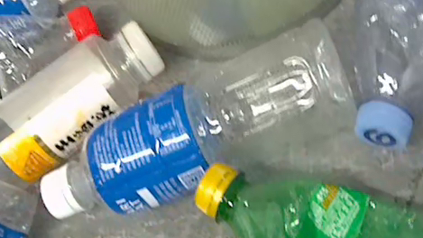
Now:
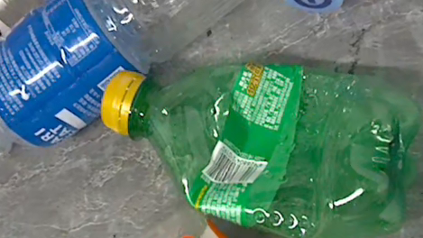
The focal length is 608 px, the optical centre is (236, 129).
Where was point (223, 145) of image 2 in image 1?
out of view
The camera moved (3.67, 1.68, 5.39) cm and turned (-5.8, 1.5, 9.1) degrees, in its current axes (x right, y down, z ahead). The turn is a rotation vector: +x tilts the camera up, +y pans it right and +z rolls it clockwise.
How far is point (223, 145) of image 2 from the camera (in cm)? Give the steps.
Same point in image 1: out of view, so can't triangulate
Depth by eye ≈ 28.6 cm
